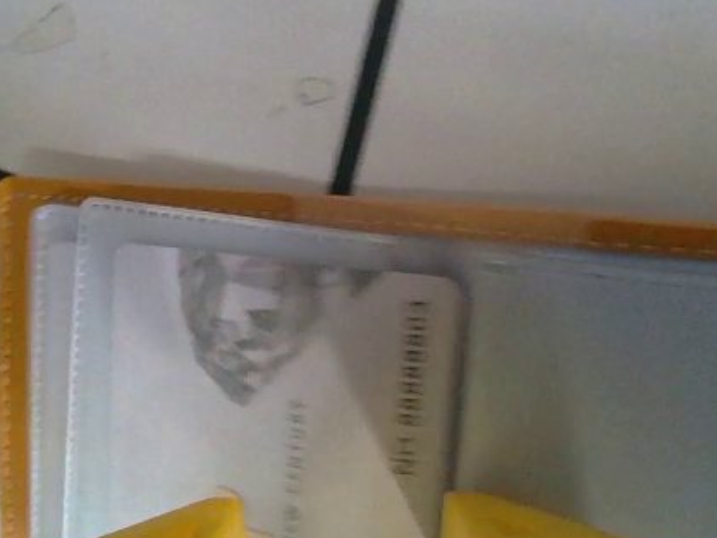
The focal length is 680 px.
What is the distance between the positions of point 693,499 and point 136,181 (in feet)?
0.319

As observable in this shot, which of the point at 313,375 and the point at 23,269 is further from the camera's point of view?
the point at 23,269

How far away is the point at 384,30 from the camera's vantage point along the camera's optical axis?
99mm

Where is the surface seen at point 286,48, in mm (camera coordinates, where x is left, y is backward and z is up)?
(11, -105, 34)

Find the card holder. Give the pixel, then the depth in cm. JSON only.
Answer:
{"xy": [9, 379], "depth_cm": 13.2}

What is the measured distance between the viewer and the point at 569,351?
0.294ft

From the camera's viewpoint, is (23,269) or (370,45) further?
(23,269)

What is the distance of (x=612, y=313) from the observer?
0.288ft

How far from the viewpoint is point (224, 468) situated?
10.7cm

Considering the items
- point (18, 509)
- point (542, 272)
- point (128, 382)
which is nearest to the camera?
point (542, 272)

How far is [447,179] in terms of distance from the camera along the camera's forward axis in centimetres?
9.7

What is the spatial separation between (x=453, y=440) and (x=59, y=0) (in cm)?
10.3

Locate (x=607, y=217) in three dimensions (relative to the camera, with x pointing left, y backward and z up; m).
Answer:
(-0.032, -0.089, 0.007)

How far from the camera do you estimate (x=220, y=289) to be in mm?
105

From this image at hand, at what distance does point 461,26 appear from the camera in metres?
0.095

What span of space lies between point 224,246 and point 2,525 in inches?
3.35

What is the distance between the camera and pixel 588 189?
91mm

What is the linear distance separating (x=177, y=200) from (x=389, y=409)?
48 millimetres

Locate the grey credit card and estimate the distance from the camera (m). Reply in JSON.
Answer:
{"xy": [293, 379], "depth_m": 0.101}
